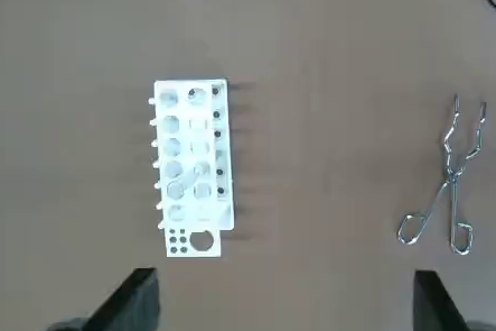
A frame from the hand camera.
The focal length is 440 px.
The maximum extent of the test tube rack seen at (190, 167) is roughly 8.7 inches.
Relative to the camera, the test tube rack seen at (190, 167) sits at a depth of 21.2 inches.
